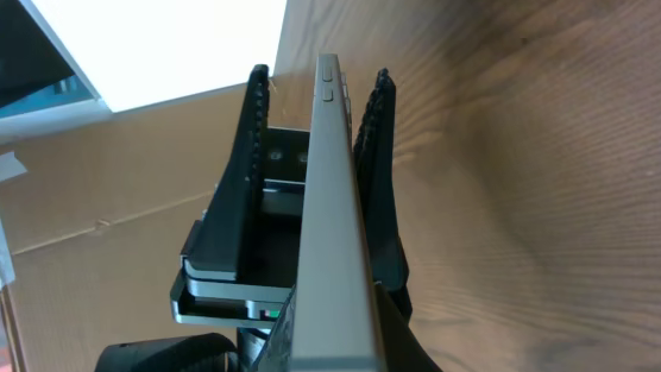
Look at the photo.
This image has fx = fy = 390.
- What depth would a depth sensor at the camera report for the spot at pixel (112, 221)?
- 0.712m
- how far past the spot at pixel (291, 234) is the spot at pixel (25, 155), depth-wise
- 0.527m
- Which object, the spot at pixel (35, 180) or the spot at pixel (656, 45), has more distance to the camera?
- The spot at pixel (35, 180)
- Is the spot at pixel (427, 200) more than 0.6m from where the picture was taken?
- No
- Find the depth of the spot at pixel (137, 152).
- 0.749m
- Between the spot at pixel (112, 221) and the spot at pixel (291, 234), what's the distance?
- 0.666m
